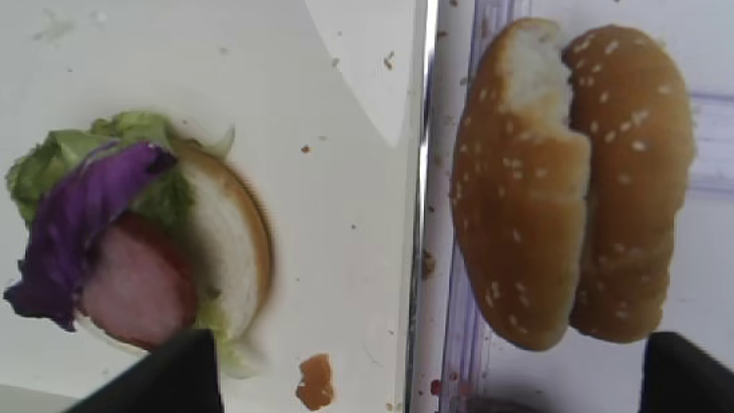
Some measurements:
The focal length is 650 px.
Left or right in the image: which way should the tray at (x=165, y=7) be moved to line up with the gripper? Answer: Right
Which horizontal direction must the meat patty at (x=138, y=296) itself travel to be centred in the picture? Answer: Right
Seen in this image, does the gripper lie right or left of the purple cabbage strip at (x=87, y=201)? Answer: Right
